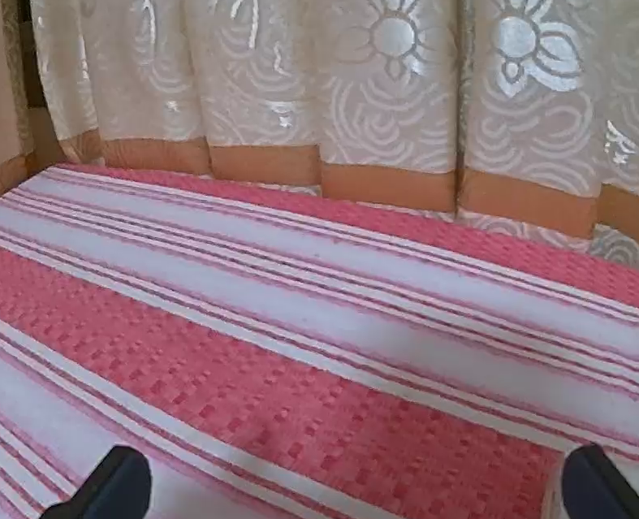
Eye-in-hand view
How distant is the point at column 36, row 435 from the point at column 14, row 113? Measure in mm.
360
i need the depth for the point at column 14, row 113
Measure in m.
0.404
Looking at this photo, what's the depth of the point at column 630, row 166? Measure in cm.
26.9
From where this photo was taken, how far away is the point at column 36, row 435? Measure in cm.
17.8
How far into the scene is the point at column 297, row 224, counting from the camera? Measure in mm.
320
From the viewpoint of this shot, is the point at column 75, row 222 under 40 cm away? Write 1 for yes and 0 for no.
1
